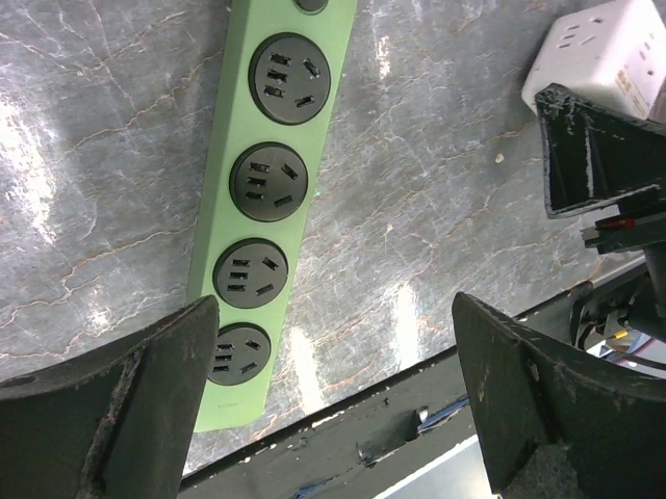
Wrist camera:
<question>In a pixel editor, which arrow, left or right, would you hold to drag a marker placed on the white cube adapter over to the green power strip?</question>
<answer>left</answer>
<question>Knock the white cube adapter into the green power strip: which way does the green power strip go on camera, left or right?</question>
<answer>left</answer>
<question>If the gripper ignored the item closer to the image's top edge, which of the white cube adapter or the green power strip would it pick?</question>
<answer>the green power strip</answer>
